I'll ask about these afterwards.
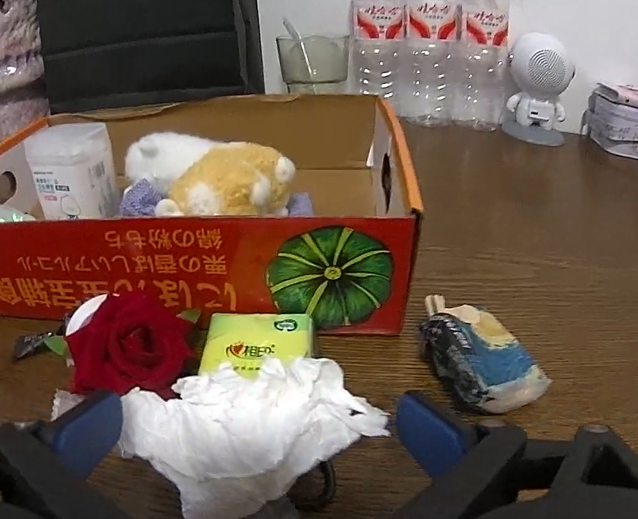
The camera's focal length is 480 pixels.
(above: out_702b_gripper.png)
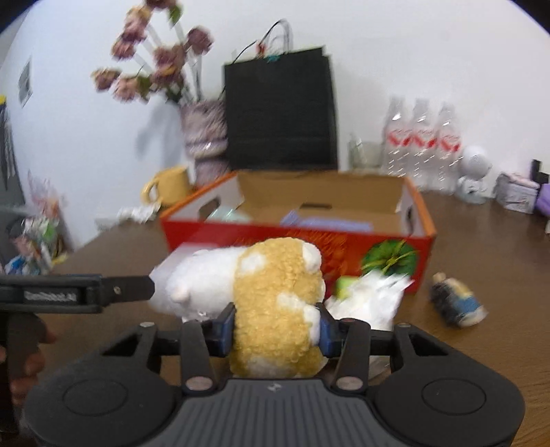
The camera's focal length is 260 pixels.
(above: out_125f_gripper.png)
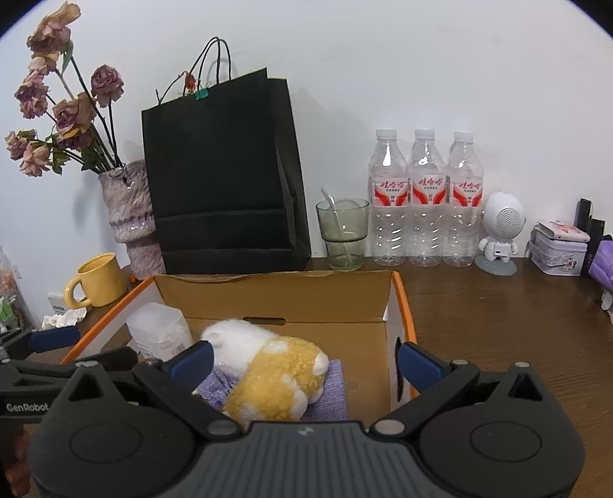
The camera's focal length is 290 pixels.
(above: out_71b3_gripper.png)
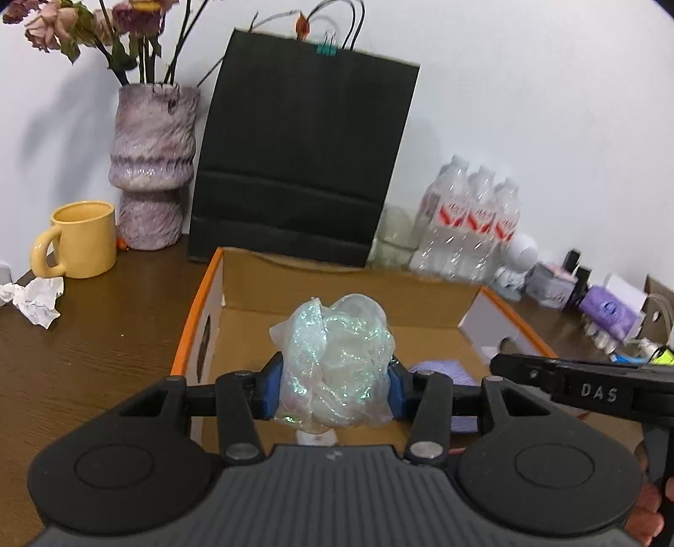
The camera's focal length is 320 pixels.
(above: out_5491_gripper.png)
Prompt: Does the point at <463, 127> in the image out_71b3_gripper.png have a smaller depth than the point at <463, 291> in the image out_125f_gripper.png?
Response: no

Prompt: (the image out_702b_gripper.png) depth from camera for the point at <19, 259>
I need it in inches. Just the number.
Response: 8.9

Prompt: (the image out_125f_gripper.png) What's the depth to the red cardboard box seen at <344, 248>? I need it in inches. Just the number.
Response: 9.8

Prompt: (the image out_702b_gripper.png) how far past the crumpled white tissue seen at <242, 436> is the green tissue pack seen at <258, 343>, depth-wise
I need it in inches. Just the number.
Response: 3.5

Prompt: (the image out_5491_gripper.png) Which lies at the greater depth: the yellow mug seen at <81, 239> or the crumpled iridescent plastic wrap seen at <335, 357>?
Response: yellow mug

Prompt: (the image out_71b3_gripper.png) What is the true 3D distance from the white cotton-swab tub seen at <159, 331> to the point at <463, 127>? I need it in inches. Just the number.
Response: 20.4

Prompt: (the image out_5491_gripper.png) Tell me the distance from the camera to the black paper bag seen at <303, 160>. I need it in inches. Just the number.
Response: 15.0

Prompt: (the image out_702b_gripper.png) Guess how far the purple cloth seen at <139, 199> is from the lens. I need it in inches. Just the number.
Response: 11.3

